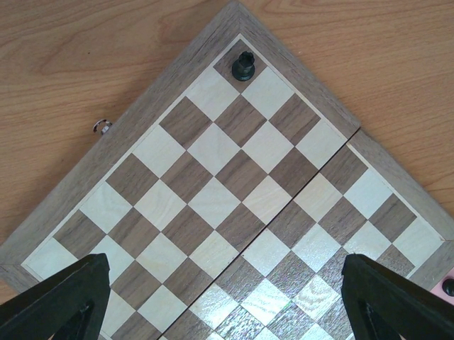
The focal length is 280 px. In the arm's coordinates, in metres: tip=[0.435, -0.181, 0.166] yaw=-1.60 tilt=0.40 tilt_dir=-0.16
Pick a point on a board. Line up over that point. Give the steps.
Board: pixel (228, 196)
Where the gripper would land: (217, 209)
Error right in the image ~ 0.008 m
Error up in the image ~ 0.010 m
Image right, in the arm's axes = (cos(yaw), sin(yaw)) = (cos(-1.60), sin(-1.60)) = (-0.029, -1.000)
Image up, in the arm's axes = (-sin(yaw), cos(yaw)) = (1.000, -0.029)
Move = error right * image right + error up * image up = 0.008 * (-0.029, -1.000) + 0.010 * (1.000, -0.029) = (0.010, -0.008) m
Goal = tip + move = (0.435, -0.181) + (0.010, -0.008) = (0.445, -0.189) m
Distance to move = sqrt(0.010**2 + (-0.008)**2) = 0.013 m
Lined up before the move (within 0.02 m)? 0.013 < 0.02, so yes
